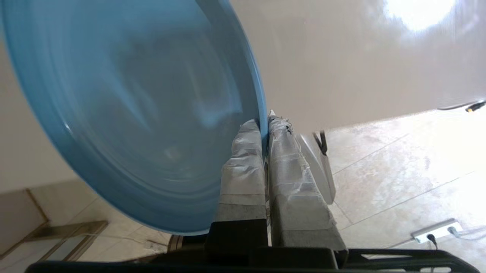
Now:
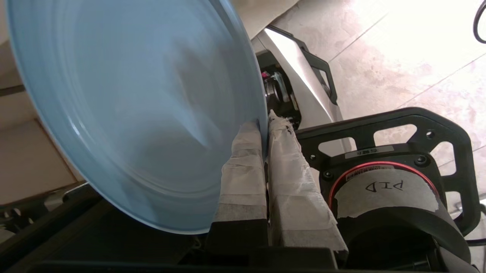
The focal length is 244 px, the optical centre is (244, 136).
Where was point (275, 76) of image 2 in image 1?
hidden
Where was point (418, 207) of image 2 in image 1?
out of view
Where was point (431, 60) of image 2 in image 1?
[399, 118]
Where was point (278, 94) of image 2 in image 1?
hidden
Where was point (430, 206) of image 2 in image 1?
out of view
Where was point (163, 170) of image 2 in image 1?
out of view
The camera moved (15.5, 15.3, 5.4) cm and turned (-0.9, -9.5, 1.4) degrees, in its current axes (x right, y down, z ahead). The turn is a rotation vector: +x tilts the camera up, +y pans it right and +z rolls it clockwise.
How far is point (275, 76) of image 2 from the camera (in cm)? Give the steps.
Match in image 1: hidden, so can't triangulate
Depth by eye ≈ 87.0 cm
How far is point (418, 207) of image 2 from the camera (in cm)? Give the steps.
Match in image 1: out of view, so can't triangulate
Depth by eye ≈ 18.3 cm
